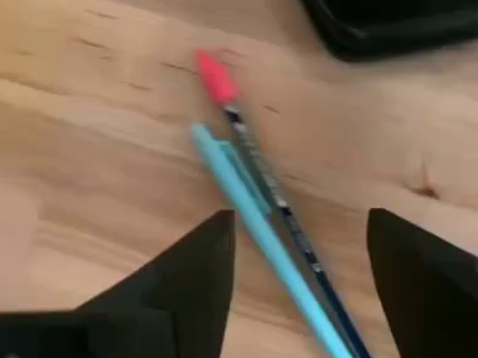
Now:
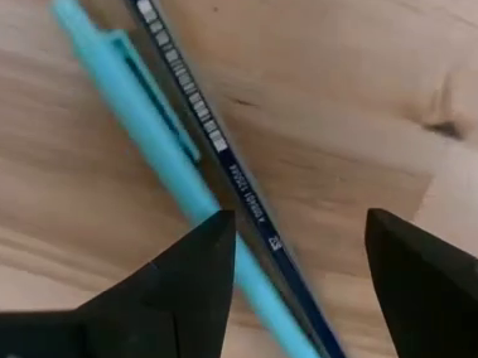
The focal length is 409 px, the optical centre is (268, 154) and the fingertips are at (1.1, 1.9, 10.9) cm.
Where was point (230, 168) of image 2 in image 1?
[286, 217]
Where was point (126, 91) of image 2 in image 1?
[226, 172]
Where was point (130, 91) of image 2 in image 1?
[229, 172]
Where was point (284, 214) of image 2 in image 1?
[323, 249]
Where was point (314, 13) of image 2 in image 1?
[337, 125]
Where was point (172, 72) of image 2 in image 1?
[252, 161]
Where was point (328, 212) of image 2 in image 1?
[353, 248]
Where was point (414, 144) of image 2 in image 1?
[406, 202]
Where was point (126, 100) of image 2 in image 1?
[226, 177]
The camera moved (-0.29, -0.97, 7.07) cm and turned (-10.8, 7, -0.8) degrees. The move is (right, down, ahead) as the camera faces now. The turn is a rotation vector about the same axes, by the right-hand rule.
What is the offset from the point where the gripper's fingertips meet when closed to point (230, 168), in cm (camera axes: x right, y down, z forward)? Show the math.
Same point in image 1: (286, 217)
Lens distortion: small
Corrected for the turn = (286, 217) rotated by (10.8, -7, 0.8) degrees = (236, 139)
Parallax in y = 139 − 168 = -29 px
Pixels from centre = 139 − 154 = -15 px
Depth = (focal length × move down − pixels from centre × move ahead) ÷ parallax = (409 × (-0.97) − (-15) × 7.07) ÷ (-29) = (-396.73 − (-106.05)) ÷ (-29) = -290.68 ÷ (-29) = 10.0 cm
Right of the camera = (x − centre x) × depth ÷ focal length = (230 − 268) × 10.0 ÷ 409 = -0.9 cm
Down from the camera = (y − centre y) × depth ÷ focal length = (168 − 154) × 10.0 ÷ 409 = 0.3 cm
Offset = (right, down, depth) − fingertips = (-0.9, 0.3, 10.0) − (1.1, 1.9, 10.9) = (-2.0, -1.6, -0.9) cm
Between the fingers? maybe
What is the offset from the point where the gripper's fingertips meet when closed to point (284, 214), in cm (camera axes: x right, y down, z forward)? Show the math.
Same point in image 1: (323, 249)
Lens distortion: small
Corrected for the turn = (323, 249) rotated by (10.8, -7, 0.8) degrees = (271, 170)
Parallax in y = 170 − 214 = -44 px
Pixels from centre = 170 − 154 = 16 px
Depth = (focal length × move down − pixels from centre × move ahead) ÷ parallax = (409 × (-0.97) − 16 × 7.07) ÷ (-44) = (-396.73 − 113.12) ÷ (-44) = -509.85 ÷ (-44) = 11.6 cm
Right of the camera = (x − centre x) × depth ÷ focal length = (284 − 268) × 11.6 ÷ 409 = 0.5 cm
Down from the camera = (y − centre y) × depth ÷ focal length = (214 − 154) × 11.6 ÷ 409 = 1.7 cm
Offset = (right, down, depth) − fingertips = (0.5, 1.7, 11.6) − (1.1, 1.9, 10.9) = (-0.6, -0.2, 0.7) cm
Between the fingers? maybe
